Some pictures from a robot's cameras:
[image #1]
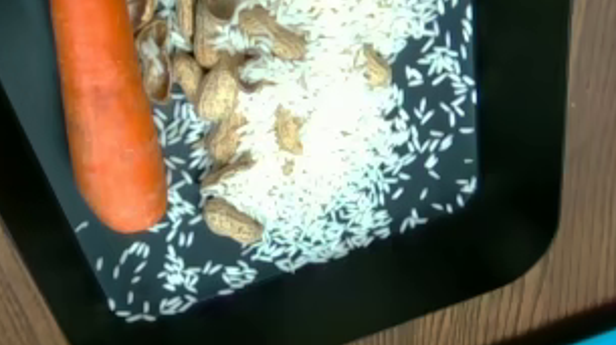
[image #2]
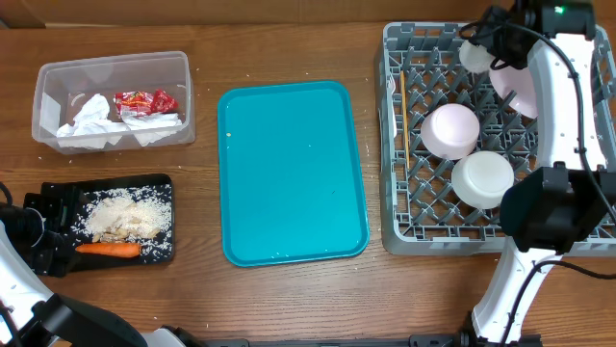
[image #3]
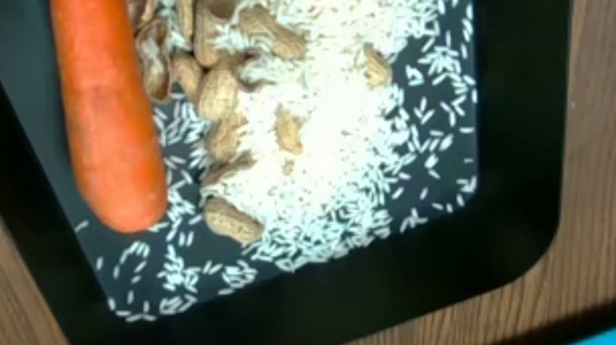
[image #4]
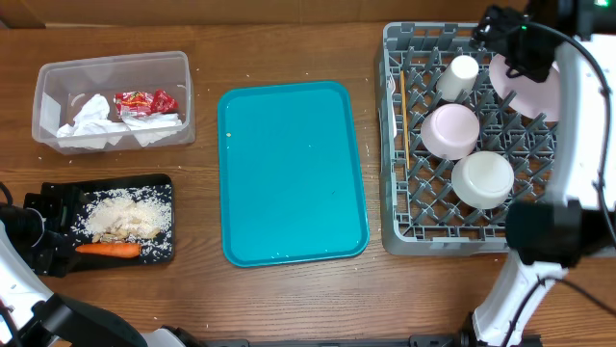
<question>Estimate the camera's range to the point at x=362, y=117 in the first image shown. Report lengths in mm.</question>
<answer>252 millimeters</answer>
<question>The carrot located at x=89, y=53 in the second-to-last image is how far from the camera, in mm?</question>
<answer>186 millimeters</answer>
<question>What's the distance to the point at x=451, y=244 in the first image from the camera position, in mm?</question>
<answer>289 millimeters</answer>
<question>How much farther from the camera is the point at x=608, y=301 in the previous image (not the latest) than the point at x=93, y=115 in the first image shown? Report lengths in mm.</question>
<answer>174 millimeters</answer>
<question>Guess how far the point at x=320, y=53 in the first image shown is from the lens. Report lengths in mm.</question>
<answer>223 millimeters</answer>
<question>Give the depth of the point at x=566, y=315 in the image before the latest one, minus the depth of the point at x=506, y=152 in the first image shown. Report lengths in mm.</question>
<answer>89 millimeters</answer>
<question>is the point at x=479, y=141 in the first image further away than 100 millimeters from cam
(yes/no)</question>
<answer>Yes</answer>
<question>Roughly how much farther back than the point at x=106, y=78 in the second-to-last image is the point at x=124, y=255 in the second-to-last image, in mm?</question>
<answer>60 millimeters</answer>
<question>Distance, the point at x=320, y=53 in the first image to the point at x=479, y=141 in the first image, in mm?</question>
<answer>92 millimeters</answer>
